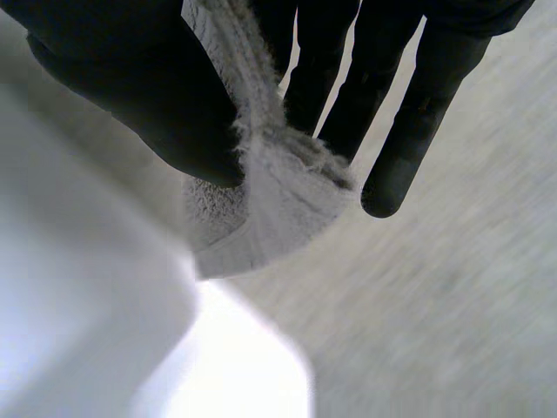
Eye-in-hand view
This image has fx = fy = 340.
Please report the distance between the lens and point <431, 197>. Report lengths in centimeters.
Somewhere near 52.4 centimeters.
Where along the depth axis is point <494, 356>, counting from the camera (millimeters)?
Roughly 561 millimeters.
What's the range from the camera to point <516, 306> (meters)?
Close to 0.542 meters.
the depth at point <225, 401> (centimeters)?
I'd estimate 36.6 centimeters.
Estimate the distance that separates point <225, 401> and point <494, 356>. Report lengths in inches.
18.1 inches or so.
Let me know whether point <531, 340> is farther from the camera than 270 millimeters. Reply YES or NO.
YES
